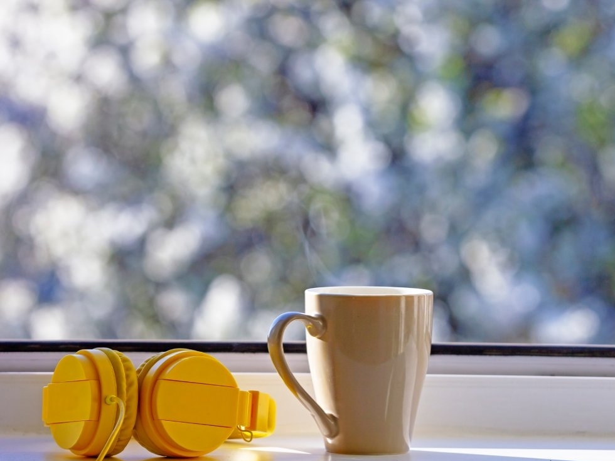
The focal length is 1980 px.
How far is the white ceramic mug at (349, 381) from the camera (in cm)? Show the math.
Edges: (350, 287), (350, 453)
Physical size ≈ 10.7 cm
Size in the image = 453 - 287 = 166 px
Depth = focal length · physical size / size in the image = 1980 · 10.7 / 166 = 127.6 cm
